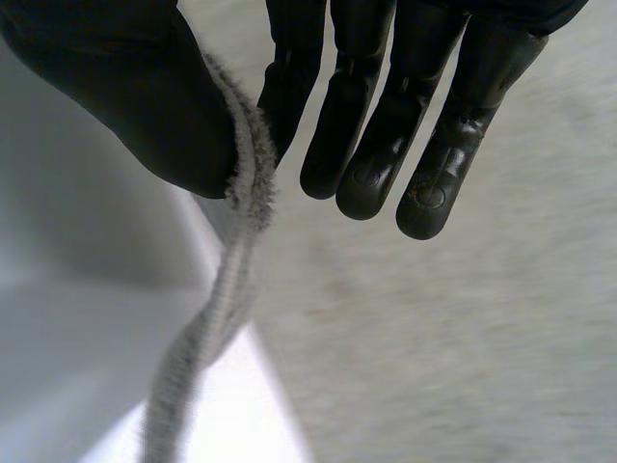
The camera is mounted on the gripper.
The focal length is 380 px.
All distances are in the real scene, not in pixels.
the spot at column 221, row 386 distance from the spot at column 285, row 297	17.6 cm
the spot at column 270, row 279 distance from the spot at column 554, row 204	42.6 cm
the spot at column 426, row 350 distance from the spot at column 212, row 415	31.8 cm
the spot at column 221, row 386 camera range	46.0 cm
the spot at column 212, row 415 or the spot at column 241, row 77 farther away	the spot at column 241, row 77
